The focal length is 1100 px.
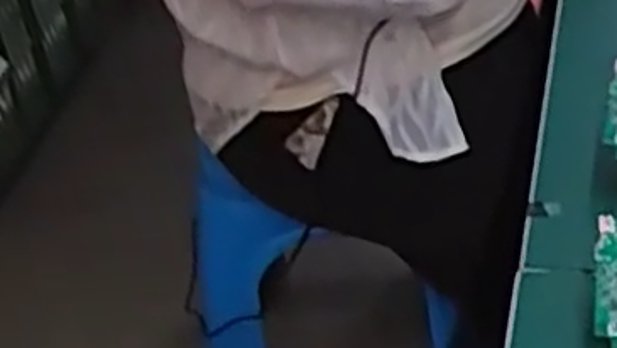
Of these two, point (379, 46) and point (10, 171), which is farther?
point (10, 171)

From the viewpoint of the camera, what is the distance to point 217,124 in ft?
3.348

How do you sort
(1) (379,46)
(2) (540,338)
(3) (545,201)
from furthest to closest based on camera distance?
(1) (379,46) > (3) (545,201) > (2) (540,338)

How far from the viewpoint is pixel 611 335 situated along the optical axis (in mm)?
513

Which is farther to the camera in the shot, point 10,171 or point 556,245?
point 10,171

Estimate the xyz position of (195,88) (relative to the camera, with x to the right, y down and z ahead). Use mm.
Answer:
(-101, -77, 1022)

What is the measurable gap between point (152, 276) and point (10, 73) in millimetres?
365

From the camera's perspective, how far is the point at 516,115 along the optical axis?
97.5 centimetres

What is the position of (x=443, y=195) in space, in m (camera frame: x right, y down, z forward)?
(0.120, 0.019, 0.977)

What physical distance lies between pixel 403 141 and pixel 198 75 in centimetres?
19.5

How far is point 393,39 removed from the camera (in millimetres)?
912

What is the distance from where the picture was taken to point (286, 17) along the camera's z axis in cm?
86.7

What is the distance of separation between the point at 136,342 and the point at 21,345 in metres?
0.186

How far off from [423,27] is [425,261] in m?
0.266

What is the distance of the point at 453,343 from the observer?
3.904ft

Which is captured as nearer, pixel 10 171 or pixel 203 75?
pixel 203 75

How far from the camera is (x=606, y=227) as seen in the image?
53.2 cm

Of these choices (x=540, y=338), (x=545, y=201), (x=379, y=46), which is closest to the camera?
(x=540, y=338)

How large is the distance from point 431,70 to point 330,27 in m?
0.118

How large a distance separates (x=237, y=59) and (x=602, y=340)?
491 millimetres

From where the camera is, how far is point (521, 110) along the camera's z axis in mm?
975

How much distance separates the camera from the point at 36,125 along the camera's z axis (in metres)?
1.566

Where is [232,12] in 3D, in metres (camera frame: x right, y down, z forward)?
(-0.058, -0.125, 0.878)
